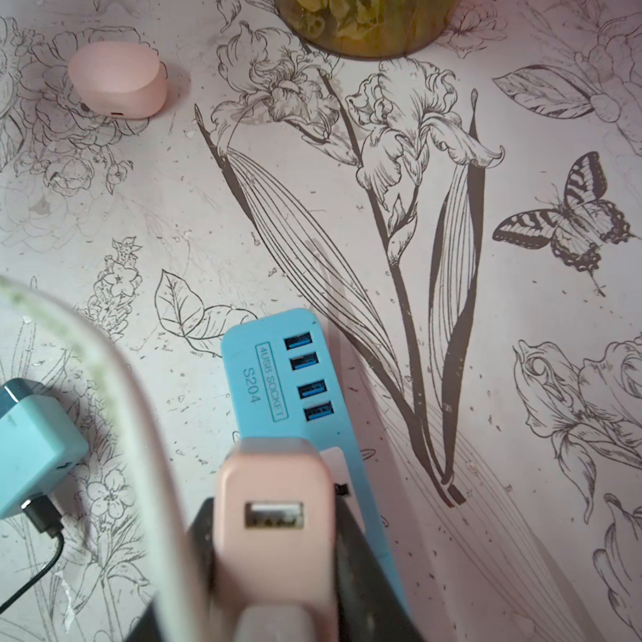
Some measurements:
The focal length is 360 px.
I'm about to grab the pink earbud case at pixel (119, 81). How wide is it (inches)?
2.4

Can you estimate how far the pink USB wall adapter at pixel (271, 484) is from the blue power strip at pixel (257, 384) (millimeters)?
89

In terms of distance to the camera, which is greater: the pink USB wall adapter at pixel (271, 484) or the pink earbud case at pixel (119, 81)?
pink earbud case

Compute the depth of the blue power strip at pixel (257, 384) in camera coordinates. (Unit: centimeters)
16.4

